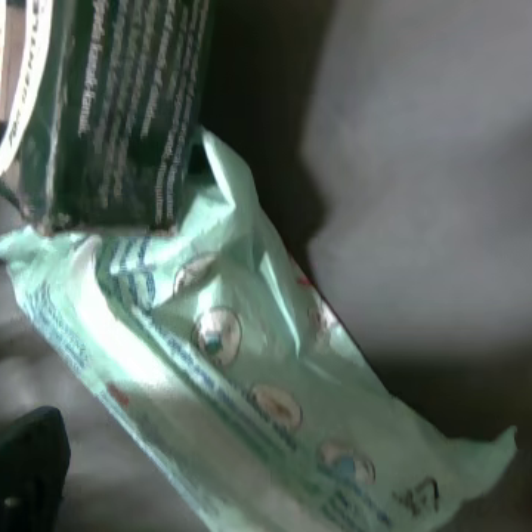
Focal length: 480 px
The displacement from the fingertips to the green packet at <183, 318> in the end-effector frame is 2.2 cm left, 2.0 cm up and 1.2 cm forward.
